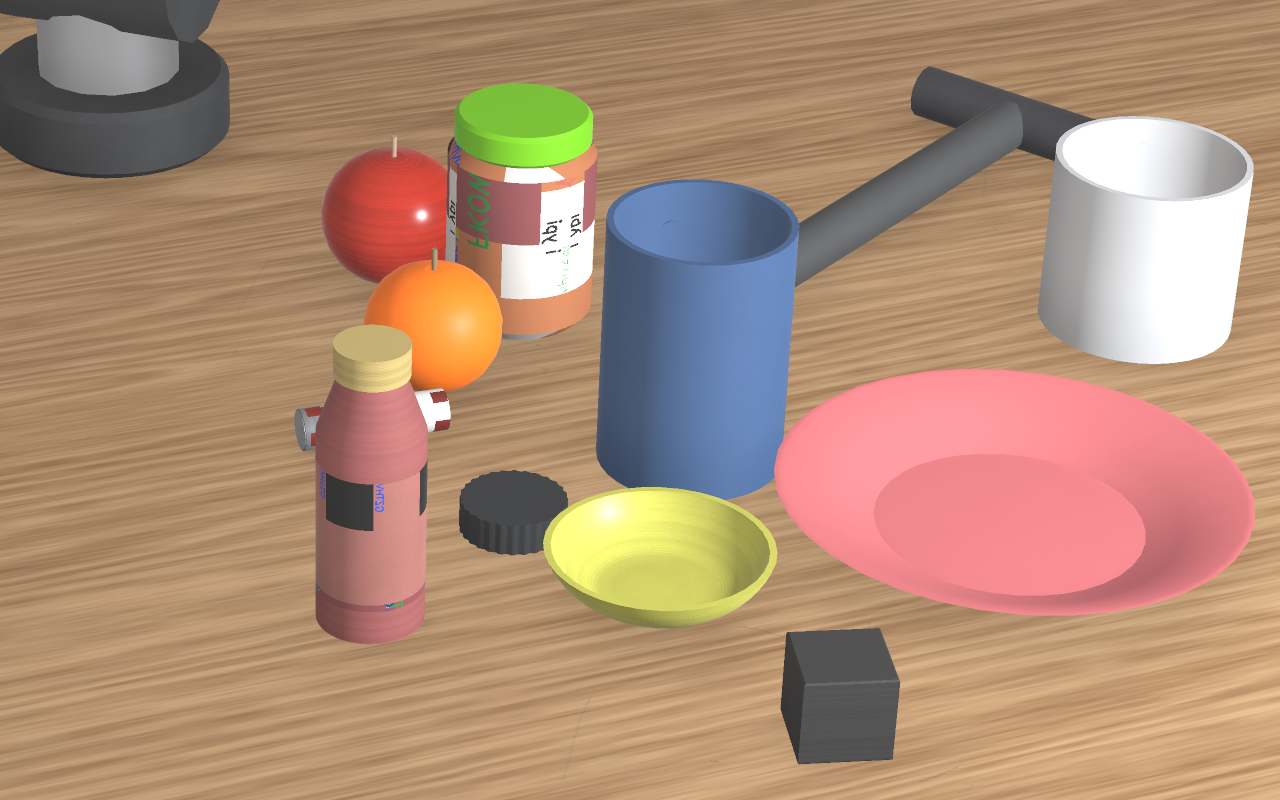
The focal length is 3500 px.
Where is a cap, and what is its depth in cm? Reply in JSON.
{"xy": [509, 511], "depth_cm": 143.5}
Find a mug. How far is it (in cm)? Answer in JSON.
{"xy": [1144, 247], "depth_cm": 157.2}
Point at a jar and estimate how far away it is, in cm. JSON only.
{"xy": [525, 203], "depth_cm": 155.3}
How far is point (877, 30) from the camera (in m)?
1.923
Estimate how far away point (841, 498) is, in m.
1.465
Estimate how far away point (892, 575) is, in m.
1.401
